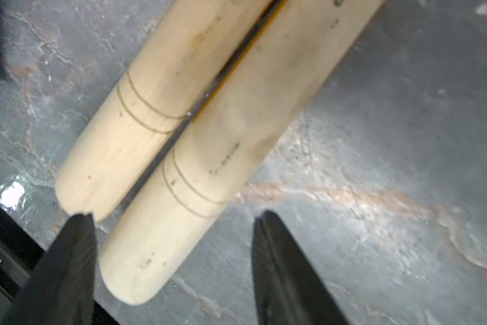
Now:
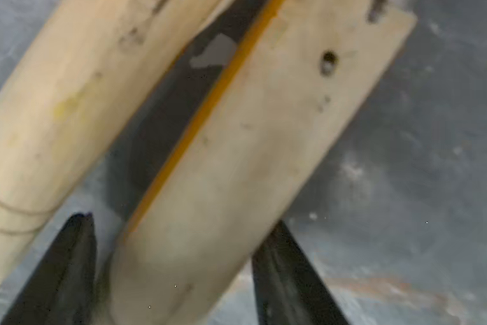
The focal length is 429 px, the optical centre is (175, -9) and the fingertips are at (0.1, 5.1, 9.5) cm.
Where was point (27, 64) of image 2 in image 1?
[173, 12]
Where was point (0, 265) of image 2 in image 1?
[145, 155]
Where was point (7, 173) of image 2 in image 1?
[157, 85]
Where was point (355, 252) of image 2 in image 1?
[370, 171]
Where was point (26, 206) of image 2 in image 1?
[167, 111]
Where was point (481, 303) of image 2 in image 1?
[465, 215]
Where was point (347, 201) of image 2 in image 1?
[364, 129]
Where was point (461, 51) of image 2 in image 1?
[441, 19]
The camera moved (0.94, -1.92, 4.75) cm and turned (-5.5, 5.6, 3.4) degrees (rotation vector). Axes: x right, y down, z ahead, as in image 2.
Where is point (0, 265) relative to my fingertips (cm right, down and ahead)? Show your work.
Same point in image 1: (145, 155)
Lens distortion: small
With the camera's turn undone = (145, 155) rotated by (5.5, -5.6, -3.4) degrees = (112, 113)
Disparity in y = 113 - 265 = -152 px
Pixels from centre = 113 - (-9) = 122 px
Depth = (focal length * move down - pixels from centre * move ahead) / disparity = (429 * (-1.92) - 122 * 4.75) / (-152) = (-823.68 - 579.5) / (-152) = -1403.18 / (-152) = 9.2 cm
Right of the camera ~ -3.8 cm
Down from the camera ~ 5.5 cm
From the fingertips = (right, down, depth) - fingertips = (-3.8, 5.5, 9.2) - (0.1, 5.1, 9.5) = (-3.9, 0.4, -0.3) cm
Would the fingertips close on that exact spot? maybe
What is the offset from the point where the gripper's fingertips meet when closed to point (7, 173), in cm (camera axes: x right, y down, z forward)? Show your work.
Same point in image 1: (157, 85)
Lens distortion: small
With the camera's turn undone = (157, 85) rotated by (5.5, -5.6, -3.4) degrees = (120, 45)
Disparity in y = 45 - 173 = -128 px
Pixels from centre = 45 - (-9) = 54 px
Depth = (focal length * move down - pixels from centre * move ahead) / disparity = (429 * (-1.92) - 54 * 4.75) / (-128) = (-823.68 - 256.5) / (-128) = -1080.18 / (-128) = 8.4 cm
Right of the camera ~ -3.3 cm
Down from the camera ~ 3.3 cm
From the fingertips = (right, down, depth) - fingertips = (-3.3, 3.3, 8.4) - (0.1, 5.1, 9.5) = (-3.4, -1.8, -1.1) cm
Would the fingertips close on that exact spot? no
